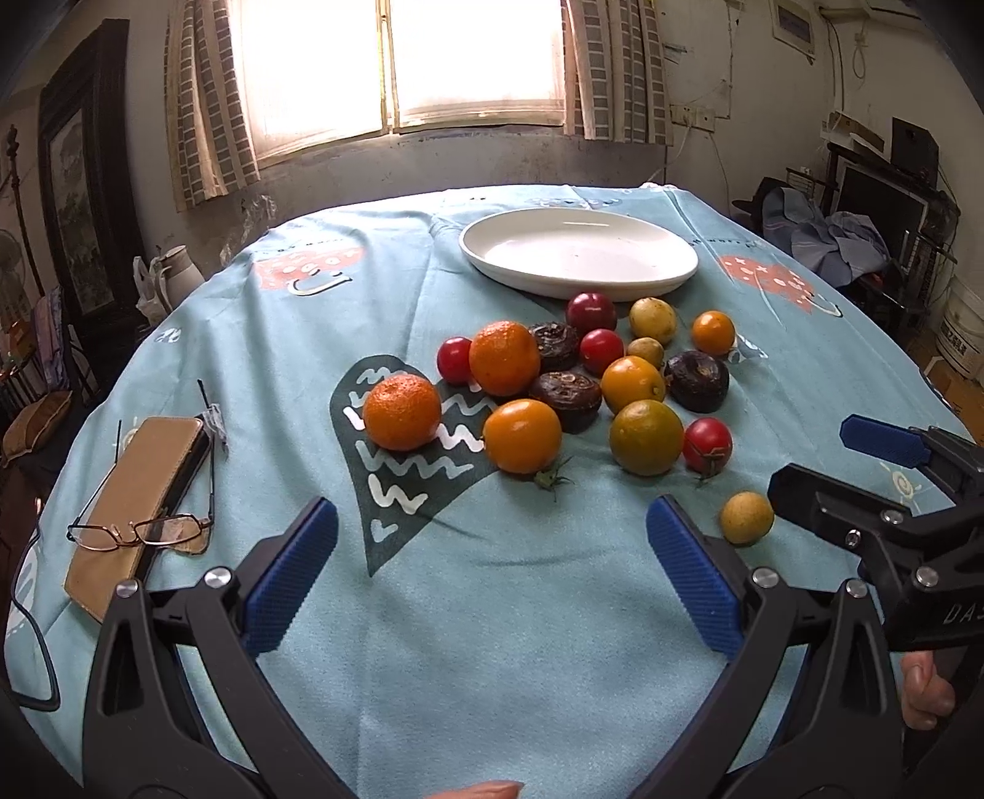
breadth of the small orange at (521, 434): 0.04 m
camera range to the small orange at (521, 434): 0.18 m
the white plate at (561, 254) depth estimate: 0.41 m
